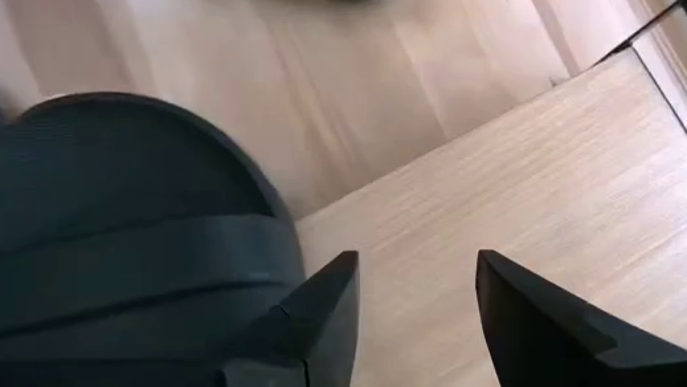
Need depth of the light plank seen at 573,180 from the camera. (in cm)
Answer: 18.9
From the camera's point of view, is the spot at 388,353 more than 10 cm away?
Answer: Yep.
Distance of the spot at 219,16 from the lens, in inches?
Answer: 9.6
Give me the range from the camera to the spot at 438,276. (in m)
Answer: 0.181
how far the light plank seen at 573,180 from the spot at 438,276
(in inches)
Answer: 3.1
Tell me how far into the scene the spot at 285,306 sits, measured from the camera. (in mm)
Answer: 74
